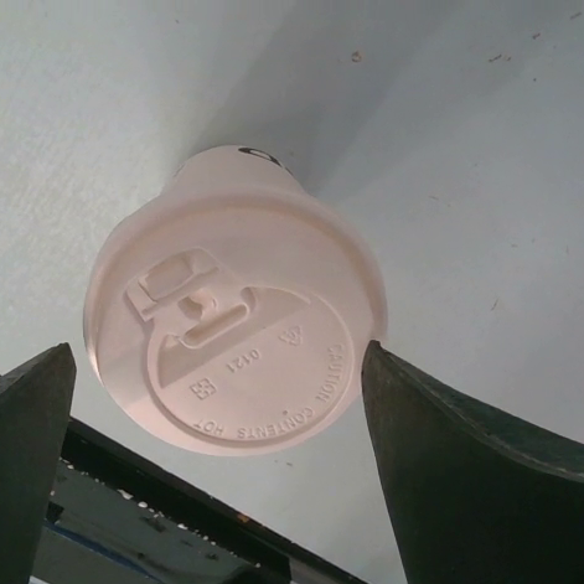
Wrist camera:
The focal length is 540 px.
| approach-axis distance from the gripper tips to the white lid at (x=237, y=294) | 0.9 centimetres |
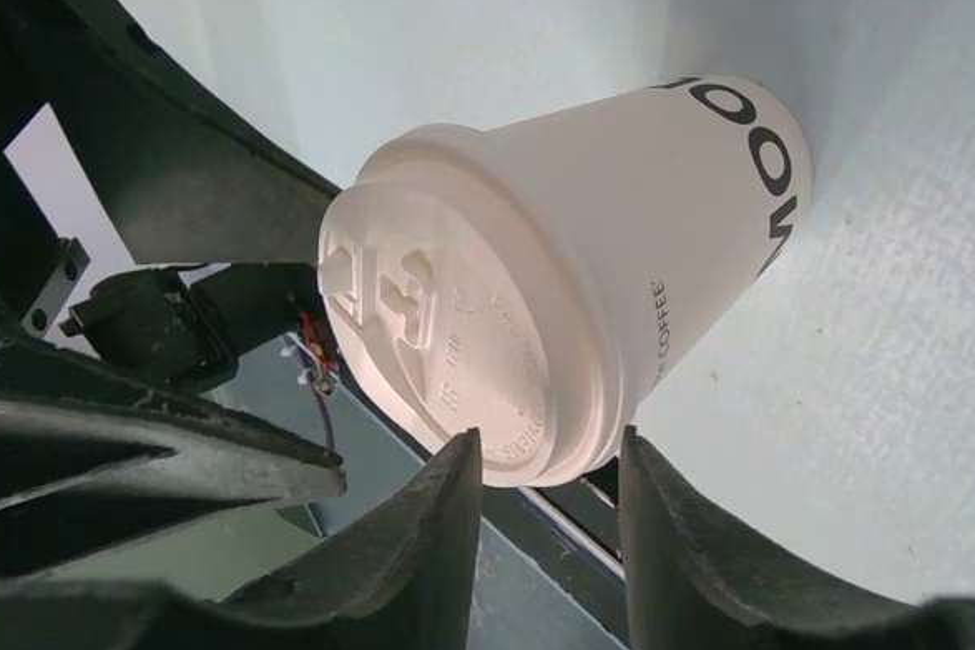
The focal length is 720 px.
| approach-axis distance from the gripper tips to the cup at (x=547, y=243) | 2.4 centimetres |
